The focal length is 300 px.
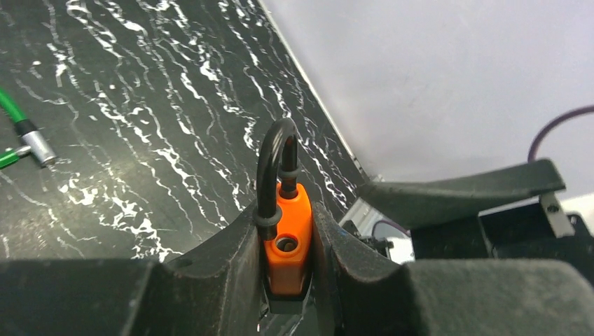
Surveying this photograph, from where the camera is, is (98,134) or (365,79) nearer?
(98,134)

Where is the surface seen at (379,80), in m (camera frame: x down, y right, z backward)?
(-0.207, 0.202, -0.695)

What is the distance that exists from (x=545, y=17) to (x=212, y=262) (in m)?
0.652

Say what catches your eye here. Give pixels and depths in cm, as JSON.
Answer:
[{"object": "orange padlock", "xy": [287, 234], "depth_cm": 11.5}]

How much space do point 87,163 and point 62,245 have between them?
0.111 meters

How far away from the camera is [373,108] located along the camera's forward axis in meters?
0.739

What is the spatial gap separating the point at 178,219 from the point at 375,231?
19.27 inches

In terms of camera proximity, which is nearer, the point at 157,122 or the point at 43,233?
the point at 43,233

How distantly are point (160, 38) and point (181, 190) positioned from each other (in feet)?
0.888

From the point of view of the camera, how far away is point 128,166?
0.447 metres

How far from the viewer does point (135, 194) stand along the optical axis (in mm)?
443

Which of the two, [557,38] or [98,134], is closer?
[98,134]

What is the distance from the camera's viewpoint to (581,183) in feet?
1.856

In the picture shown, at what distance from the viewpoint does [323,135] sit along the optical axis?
2.422 feet

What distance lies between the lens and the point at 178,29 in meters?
0.556

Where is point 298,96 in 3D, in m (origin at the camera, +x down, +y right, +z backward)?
(-0.174, 0.016, -0.714)

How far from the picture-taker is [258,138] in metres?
0.612

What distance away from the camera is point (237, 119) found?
0.590 m
